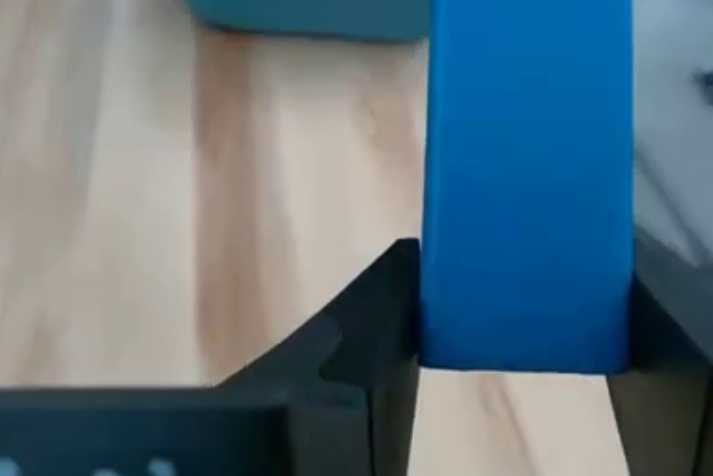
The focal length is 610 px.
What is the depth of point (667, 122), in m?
2.401
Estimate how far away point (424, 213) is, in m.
0.086
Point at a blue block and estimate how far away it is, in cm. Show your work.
Position in the image: (527, 234)
Edge pixels: (427, 158), (632, 165)
Size in pixels = sqrt((632 - 427)^2 + (165 - 158)^2) = 205 px
Real size: about 2.9 cm
Depth = focal length * real size / size in pixels = 610 * 2.9 / 205 = 8.6 cm
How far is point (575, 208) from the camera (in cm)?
8.5
